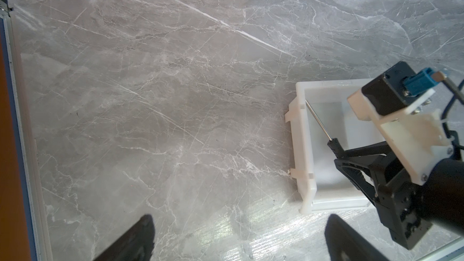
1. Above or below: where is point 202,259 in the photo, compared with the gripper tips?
Below.
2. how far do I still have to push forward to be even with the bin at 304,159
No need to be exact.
0.15 m.
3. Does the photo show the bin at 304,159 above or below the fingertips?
Above.
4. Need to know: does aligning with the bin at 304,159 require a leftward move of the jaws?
Nope.
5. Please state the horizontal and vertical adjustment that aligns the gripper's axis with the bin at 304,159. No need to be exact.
Right 0.09 m, down 0.07 m.
